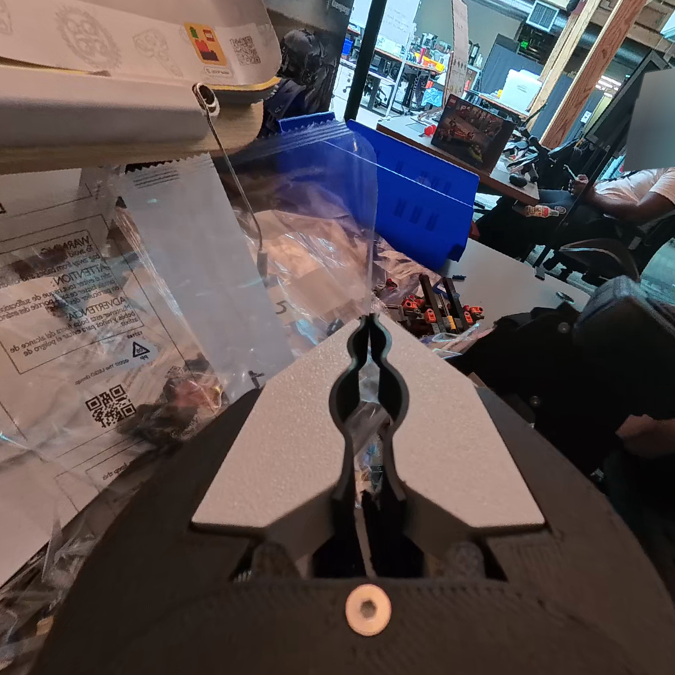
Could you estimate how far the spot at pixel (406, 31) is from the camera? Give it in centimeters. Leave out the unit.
458.1
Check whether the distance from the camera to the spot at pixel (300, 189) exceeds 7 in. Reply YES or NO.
YES
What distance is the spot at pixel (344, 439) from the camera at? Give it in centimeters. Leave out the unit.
7.9
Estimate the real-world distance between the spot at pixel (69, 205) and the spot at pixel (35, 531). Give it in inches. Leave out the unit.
10.8
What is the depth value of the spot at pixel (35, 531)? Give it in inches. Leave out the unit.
7.2
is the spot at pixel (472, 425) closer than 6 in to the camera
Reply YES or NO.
YES
